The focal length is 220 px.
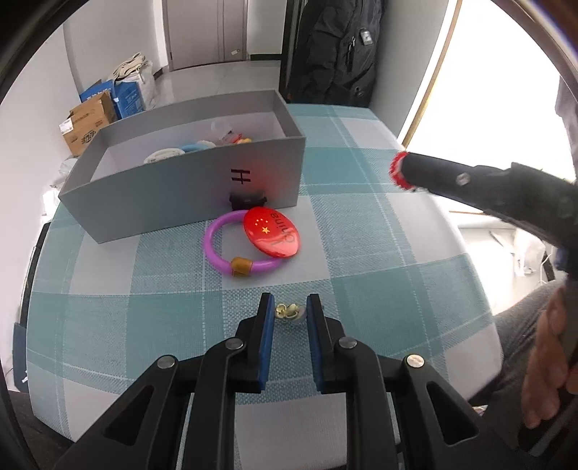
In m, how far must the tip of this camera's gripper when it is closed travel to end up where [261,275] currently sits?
0.026

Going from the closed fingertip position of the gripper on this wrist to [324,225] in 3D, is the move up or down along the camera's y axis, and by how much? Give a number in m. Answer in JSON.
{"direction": "up", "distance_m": 0.051}

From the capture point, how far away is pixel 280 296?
135 mm

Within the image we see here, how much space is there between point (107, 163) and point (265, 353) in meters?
0.225

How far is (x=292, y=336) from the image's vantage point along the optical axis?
12.3 centimetres

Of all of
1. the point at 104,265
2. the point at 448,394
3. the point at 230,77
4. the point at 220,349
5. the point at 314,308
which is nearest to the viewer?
the point at 448,394

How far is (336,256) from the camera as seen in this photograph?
6.01 inches

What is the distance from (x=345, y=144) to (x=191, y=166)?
17.7 centimetres

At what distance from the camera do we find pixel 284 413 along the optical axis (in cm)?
9.9

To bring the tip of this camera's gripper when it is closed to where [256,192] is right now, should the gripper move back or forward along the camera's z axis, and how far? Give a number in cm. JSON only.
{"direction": "forward", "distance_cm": 2.0}

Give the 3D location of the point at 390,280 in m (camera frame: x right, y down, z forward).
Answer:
(0.073, 0.024, 0.146)

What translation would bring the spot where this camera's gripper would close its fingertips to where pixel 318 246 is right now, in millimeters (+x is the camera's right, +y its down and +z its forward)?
(22, -35, 26)

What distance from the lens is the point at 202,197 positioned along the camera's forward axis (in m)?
0.140

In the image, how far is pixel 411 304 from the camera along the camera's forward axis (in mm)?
137

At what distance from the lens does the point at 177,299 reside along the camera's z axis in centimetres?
12.8

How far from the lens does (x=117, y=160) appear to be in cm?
16.9

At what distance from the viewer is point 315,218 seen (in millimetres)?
169

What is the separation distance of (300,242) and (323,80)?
0.428 meters

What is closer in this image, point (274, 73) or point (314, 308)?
point (314, 308)

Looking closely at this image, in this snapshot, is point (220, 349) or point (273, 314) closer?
point (220, 349)

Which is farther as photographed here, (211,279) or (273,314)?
(211,279)

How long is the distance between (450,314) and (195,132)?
0.267m

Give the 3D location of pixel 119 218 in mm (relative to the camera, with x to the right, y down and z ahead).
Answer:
(-122, -20, 127)

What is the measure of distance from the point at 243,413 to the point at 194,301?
0.245 feet

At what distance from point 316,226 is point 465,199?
109 mm

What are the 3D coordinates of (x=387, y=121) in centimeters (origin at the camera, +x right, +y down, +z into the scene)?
(21.0, -26.7, 38.7)

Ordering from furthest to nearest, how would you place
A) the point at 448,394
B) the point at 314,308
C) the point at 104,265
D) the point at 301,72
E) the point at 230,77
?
the point at 230,77 > the point at 301,72 > the point at 104,265 > the point at 314,308 > the point at 448,394
